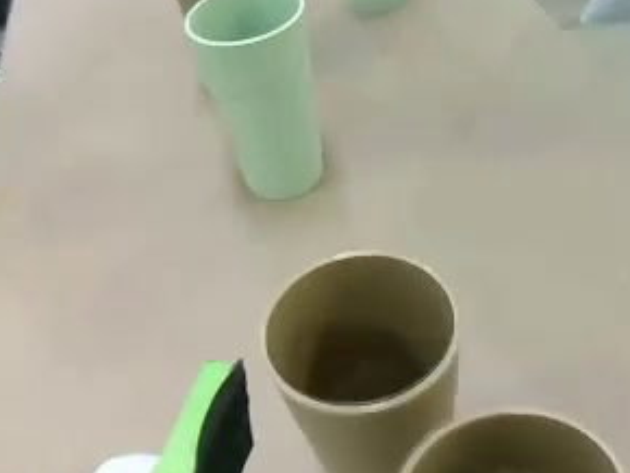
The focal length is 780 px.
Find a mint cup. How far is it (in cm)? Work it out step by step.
Pixel: (279, 116)
Opposite edges: (214, 97), (311, 84)
Span in the image = √((311 − 214)² + (97 − 84)²) = 98 px
True span ≈ 7.3 cm
Depth = focal length × true span / span in the image = 780 × 7.3 / 98 = 58.1 cm
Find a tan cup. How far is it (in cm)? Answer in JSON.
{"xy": [359, 333], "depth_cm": 39.3}
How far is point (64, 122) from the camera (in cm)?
74.3
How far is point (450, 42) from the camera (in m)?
0.784
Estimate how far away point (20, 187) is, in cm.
67.2
